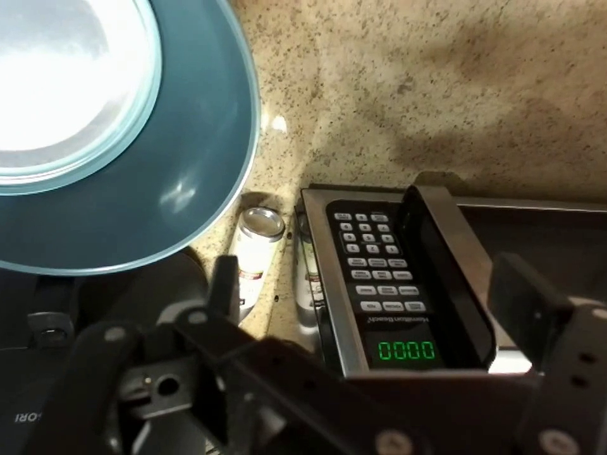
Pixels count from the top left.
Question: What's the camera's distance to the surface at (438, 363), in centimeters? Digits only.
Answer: 34.7

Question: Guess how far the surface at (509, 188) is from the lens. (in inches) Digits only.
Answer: 21.9

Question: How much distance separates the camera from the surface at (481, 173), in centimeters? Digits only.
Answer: 53.3

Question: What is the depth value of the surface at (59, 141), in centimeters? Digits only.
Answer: 39.5

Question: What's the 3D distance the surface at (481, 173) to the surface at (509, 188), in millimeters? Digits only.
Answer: 49

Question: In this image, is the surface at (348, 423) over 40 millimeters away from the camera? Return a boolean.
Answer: true

